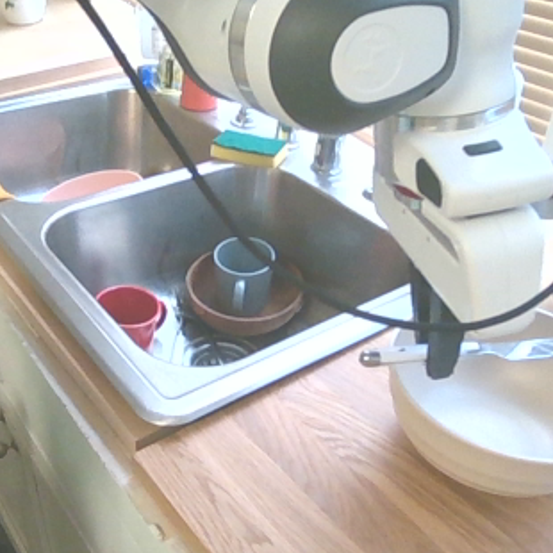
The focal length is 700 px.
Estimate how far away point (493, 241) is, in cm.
39.5
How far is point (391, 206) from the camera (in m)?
0.54
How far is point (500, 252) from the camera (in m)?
0.40
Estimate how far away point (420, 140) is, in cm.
41.8
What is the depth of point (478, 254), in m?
0.40
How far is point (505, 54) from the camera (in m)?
0.40
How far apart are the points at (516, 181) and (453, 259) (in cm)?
6.5
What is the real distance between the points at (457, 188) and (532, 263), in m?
0.06
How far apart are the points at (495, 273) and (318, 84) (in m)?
0.15
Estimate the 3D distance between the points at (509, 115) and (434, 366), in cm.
20.3
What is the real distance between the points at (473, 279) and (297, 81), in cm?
15.4
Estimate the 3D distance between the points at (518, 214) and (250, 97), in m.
0.17
